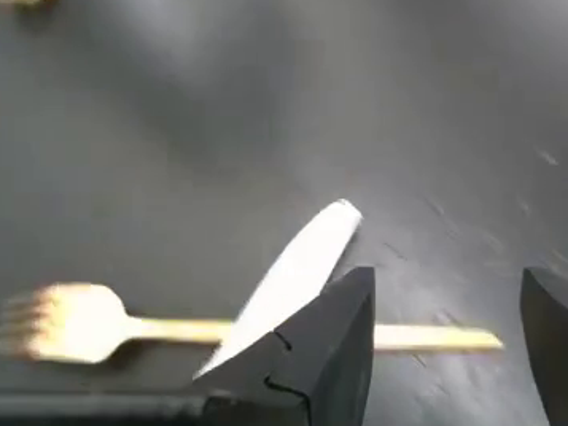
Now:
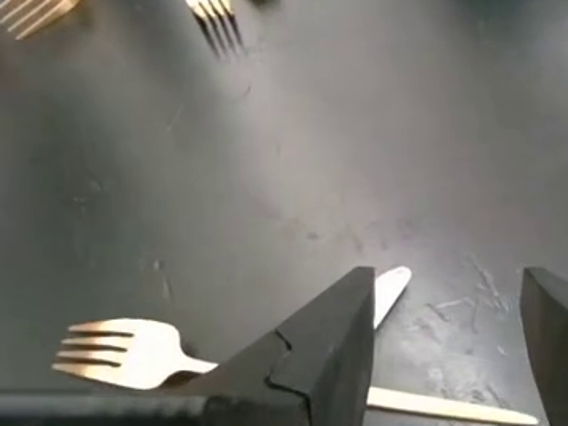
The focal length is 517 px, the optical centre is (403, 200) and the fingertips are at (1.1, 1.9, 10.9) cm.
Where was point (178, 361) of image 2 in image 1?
[128, 328]
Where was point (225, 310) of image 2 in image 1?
[167, 269]
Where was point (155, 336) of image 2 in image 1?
[94, 300]
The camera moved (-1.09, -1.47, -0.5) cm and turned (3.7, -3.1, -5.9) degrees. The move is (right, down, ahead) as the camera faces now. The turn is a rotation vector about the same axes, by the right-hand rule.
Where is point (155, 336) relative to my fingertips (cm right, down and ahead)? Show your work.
Same point in image 1: (94, 300)
Lens distortion: small
With the camera's turn undone = (94, 300) rotated by (-3.7, 3.1, 5.9) degrees = (117, 301)
Disparity in x = 117 - 155 = -38 px
Pixels from centre = 117 - 403 = -286 px
Depth = (focal length * move right - pixels from centre * move ahead) / disparity = (517 * (-1.09) - (-286) * (-0.5)) / (-38) = (-563.53 - 143) / (-38) = -706.53 / (-38) = 18.6 cm
Right of the camera = (x - centre x) * depth / focal length = (155 - 403) * 18.6 / 517 = -8.9 cm
Down from the camera = (y - centre y) * depth / focal length = (336 - 200) * 18.6 / 517 = 4.9 cm
Offset = (right, down, depth) - fingertips = (-8.9, 4.9, 18.6) - (1.1, 1.9, 10.9) = (-10.0, 3.0, 7.7) cm
Between the fingers? no
